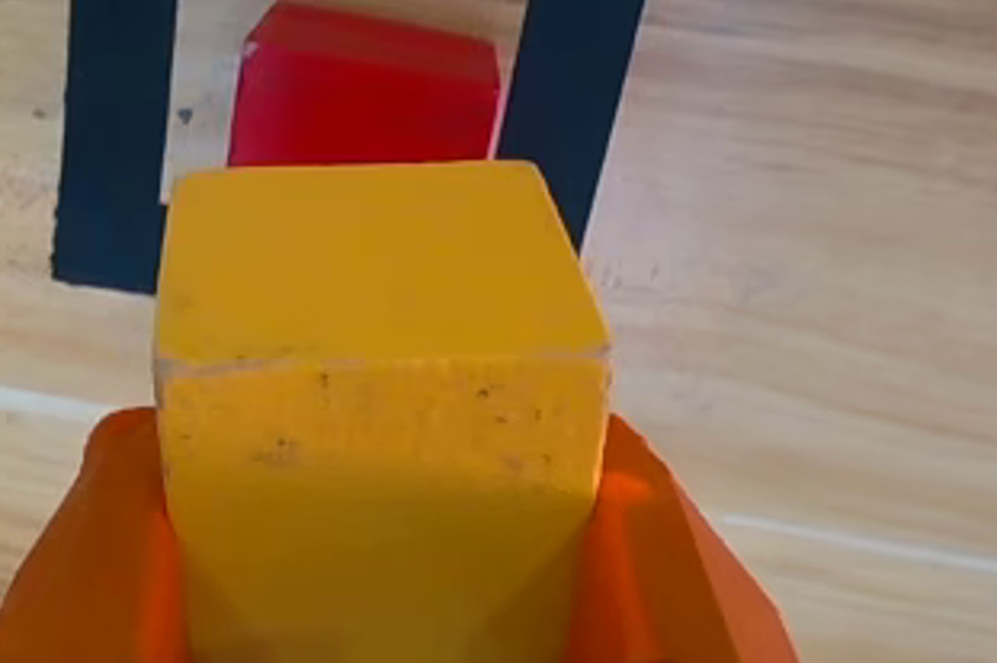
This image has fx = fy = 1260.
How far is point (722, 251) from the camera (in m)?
0.24
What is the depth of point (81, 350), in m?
0.26
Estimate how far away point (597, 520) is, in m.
0.12
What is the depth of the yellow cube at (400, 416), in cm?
10.9
